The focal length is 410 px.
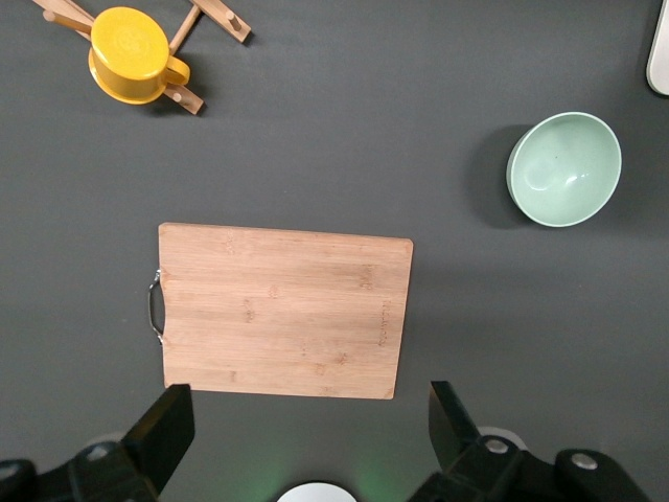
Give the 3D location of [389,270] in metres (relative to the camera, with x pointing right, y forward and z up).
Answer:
(0.069, 0.545, -0.020)

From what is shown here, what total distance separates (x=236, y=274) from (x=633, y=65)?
57.2cm

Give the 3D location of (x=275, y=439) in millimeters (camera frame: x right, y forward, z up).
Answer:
(-95, 615, -281)

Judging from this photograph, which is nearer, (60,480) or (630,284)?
(60,480)

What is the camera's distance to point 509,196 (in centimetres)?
53.8

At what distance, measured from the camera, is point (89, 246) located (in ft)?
1.744

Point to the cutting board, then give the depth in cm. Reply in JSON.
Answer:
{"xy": [281, 310], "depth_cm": 55.4}

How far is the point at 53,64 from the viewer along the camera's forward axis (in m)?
0.477

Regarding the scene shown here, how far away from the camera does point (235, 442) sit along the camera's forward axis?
614mm

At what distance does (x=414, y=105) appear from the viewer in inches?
19.89

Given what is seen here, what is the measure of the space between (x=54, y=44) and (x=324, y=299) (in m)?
0.447

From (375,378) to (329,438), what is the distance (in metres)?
0.127

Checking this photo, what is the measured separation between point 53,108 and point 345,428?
58.2cm

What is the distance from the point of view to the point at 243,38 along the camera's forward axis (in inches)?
18.39

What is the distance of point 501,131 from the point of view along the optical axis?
0.518m

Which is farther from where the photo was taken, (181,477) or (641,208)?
(181,477)

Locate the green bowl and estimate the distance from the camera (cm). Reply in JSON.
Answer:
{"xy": [564, 170], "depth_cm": 52.4}

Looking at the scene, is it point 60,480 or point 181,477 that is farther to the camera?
point 181,477

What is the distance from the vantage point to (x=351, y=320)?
0.561 metres
